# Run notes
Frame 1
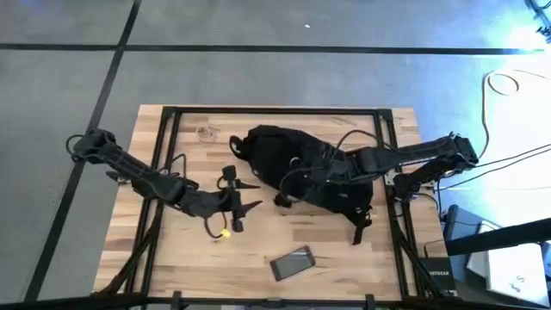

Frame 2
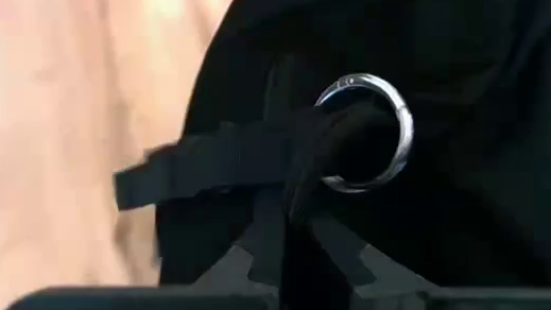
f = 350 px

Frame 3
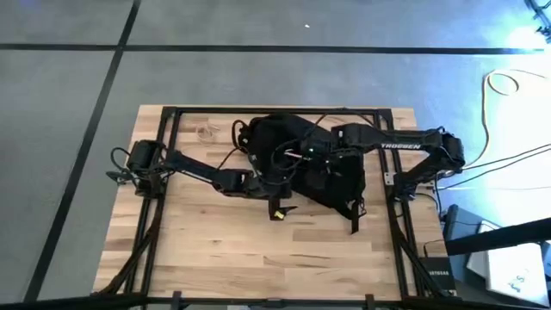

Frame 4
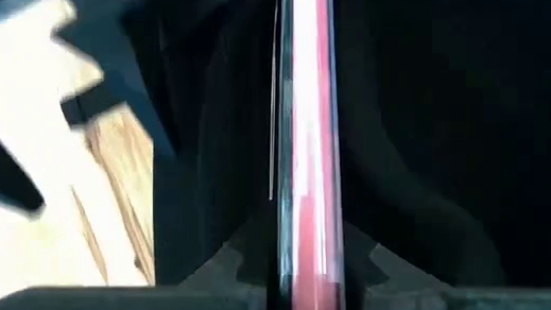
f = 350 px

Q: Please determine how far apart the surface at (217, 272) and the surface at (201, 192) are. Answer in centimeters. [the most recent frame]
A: 15.4
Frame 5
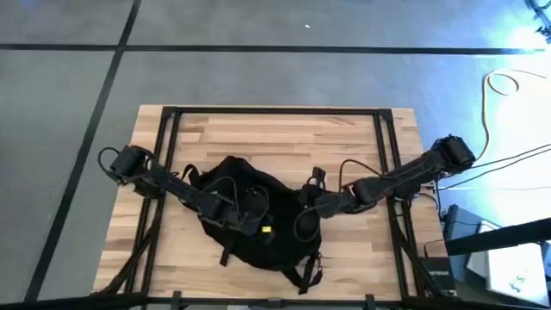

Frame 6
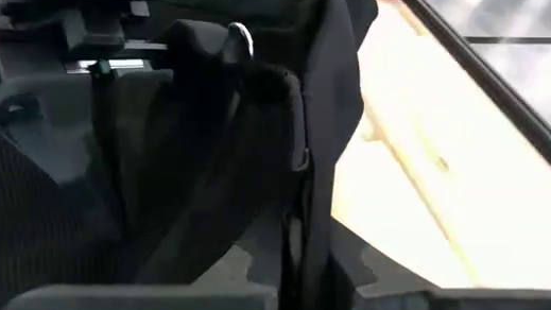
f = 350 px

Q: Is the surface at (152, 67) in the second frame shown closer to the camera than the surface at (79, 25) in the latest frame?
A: nope
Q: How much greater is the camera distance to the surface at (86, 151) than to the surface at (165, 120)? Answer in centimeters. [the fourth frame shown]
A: 12.6
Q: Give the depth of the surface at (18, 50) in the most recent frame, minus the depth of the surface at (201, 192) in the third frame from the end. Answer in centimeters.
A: -9.0
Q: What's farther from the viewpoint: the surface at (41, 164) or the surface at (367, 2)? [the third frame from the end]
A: surface at (41, 164)
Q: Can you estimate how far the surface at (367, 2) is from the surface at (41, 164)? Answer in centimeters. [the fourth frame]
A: 27.4
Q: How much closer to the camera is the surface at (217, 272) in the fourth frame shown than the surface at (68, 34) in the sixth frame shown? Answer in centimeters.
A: 6.5
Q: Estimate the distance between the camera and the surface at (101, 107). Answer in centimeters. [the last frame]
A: 15.2
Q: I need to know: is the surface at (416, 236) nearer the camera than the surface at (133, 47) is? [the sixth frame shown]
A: nope
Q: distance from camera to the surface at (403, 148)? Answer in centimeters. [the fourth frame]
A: 21.6
